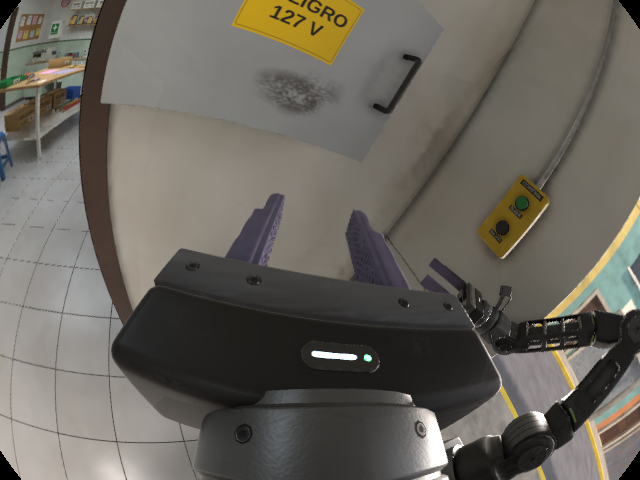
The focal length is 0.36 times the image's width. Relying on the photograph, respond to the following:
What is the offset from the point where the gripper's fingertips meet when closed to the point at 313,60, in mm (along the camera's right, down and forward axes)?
(-5, -211, 49)

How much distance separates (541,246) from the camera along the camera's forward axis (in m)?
0.383

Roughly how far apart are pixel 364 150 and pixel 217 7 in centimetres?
31.5

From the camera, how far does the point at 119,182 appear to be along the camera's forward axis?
12.77 inches

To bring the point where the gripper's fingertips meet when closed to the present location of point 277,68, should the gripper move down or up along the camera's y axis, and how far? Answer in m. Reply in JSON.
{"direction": "up", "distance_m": 0.193}

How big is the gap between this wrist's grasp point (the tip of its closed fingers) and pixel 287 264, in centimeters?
55.3

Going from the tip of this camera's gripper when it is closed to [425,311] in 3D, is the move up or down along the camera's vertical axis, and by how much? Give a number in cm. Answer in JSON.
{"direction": "down", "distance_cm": 4.5}

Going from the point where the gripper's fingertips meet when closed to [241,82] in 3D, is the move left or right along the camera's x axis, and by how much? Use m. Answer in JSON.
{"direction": "left", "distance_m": 0.093}

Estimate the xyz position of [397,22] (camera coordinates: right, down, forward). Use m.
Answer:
(0.111, -0.313, 0.213)

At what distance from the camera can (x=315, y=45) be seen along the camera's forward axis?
218mm

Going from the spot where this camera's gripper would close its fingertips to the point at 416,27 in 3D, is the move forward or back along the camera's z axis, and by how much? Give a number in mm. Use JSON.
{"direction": "forward", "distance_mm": 38}

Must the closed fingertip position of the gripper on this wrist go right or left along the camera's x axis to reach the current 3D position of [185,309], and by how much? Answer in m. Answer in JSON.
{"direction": "left", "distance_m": 0.031}

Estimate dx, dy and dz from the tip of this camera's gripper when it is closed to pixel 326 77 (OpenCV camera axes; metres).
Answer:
(0.012, -0.199, 0.073)

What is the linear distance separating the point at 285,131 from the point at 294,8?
0.175 meters

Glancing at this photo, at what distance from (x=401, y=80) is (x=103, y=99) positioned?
0.424m

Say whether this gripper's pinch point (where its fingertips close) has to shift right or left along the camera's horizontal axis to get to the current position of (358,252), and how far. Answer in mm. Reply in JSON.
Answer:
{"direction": "right", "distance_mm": 27}

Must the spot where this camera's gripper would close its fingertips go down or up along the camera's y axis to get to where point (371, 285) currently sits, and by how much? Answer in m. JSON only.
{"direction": "down", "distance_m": 0.036}

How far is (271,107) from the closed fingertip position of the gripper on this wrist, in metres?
0.184

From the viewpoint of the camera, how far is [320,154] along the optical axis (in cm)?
48.1

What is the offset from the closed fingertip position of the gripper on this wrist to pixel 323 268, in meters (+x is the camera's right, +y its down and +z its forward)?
(0.015, 0.121, 0.632)
